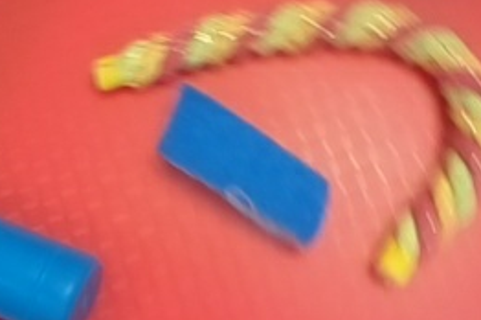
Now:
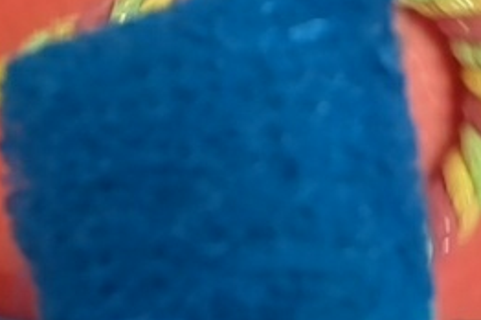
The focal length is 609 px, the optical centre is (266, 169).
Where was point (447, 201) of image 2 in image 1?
[433, 208]
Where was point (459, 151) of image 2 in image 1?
[445, 171]
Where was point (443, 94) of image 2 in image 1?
[432, 128]
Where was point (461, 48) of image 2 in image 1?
[450, 92]
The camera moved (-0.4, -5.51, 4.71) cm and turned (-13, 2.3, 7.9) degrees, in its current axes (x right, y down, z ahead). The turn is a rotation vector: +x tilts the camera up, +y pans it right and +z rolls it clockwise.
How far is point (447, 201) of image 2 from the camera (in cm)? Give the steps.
In image 1: (433, 208)
Lens distortion: small
Corrected for the turn = (433, 208) rotated by (13, -2.3, -7.9) degrees = (404, 48)
Disparity in y = 48 - 201 = -153 px
Pixels from centre = 48 - 169 = -121 px
Depth = (focal length × move down - pixels from centre × move ahead) / disparity = (609 × (-5.51) - (-121) × 4.71) / (-153) = (-3355.59 - (-569.91)) / (-153) = -2785.68 / (-153) = 18.2 cm
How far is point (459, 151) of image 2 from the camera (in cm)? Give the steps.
In image 1: (445, 171)
Lens distortion: small
Corrected for the turn = (445, 171) rotated by (13, -2.3, -7.9) degrees = (413, 8)
Disparity in y = 8 - 151 = -143 px
Pixels from centre = 8 - 169 = -161 px
Depth = (focal length × move down - pixels from centre × move ahead) / disparity = (609 × (-5.51) - (-161) × 4.71) / (-143) = (-3355.59 - (-758.31)) / (-143) = -2597.28 / (-143) = 18.2 cm
